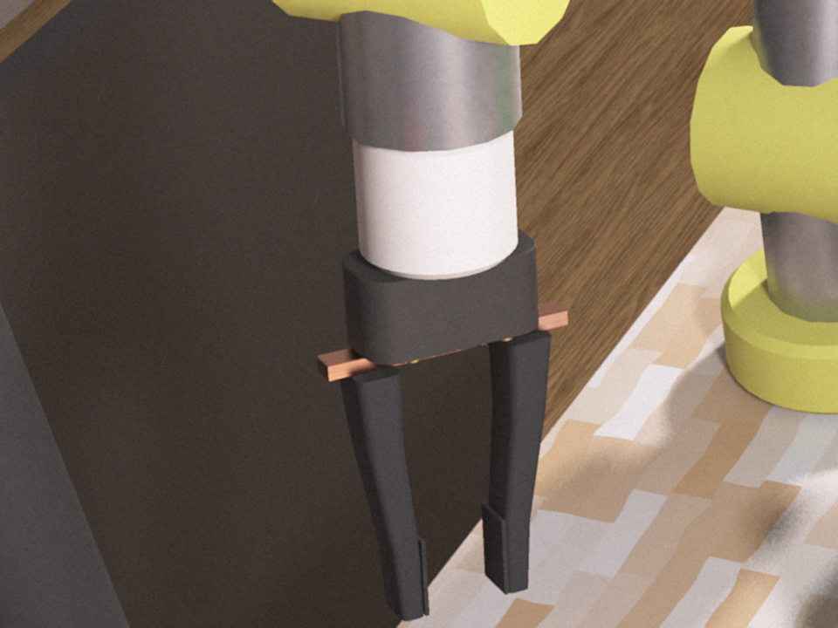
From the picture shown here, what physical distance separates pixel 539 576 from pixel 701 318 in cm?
18.6

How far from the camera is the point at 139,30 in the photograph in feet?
4.890

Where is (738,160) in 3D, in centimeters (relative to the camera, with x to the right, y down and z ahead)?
(12.9, -6.2, 132.5)

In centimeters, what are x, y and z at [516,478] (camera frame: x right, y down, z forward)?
(3.3, 5.6, 111.5)

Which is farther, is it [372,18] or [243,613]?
[243,613]

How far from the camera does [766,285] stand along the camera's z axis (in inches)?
54.81

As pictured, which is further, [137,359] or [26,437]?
[137,359]

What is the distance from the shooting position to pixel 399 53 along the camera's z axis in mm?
1023

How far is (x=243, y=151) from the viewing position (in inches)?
62.39

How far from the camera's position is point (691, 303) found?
1453mm

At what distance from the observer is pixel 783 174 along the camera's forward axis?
51.83 inches

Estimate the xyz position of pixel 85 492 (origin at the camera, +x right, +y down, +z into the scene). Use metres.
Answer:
(-0.153, 0.082, 1.509)

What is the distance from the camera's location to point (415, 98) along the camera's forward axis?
3.375 feet

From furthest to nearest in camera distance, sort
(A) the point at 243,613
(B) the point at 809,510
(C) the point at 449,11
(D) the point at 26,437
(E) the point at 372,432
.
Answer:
(A) the point at 243,613 > (B) the point at 809,510 > (E) the point at 372,432 > (C) the point at 449,11 > (D) the point at 26,437

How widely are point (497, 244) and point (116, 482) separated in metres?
0.508

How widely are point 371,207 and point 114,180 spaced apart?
0.452 metres

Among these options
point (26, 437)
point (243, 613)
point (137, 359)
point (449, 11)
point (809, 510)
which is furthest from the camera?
point (243, 613)

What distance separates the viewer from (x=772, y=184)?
1324 mm

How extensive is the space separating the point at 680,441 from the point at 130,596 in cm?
32.0

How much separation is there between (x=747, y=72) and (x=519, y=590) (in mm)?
289

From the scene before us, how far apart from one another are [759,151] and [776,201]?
0.024 metres

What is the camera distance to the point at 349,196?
1.681m

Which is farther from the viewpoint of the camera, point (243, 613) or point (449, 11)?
point (243, 613)
